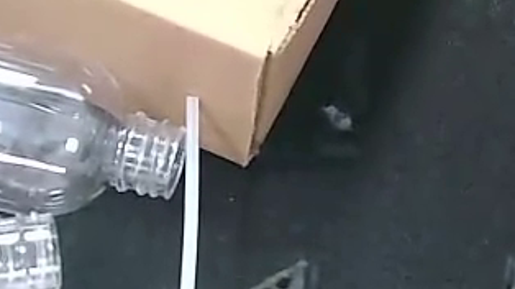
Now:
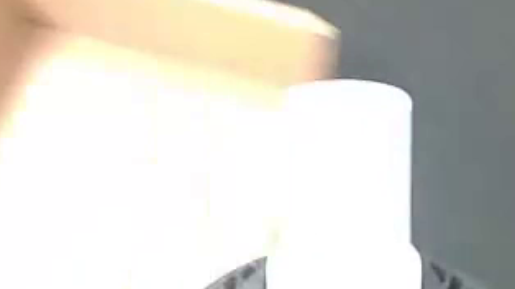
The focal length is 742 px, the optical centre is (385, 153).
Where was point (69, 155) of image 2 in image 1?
out of view
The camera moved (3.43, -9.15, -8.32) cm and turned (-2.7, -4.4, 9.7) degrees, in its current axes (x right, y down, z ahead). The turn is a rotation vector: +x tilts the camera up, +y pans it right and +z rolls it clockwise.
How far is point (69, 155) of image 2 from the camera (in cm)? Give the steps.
In image 1: out of view, so can't triangulate
Depth ≈ 32.3 cm
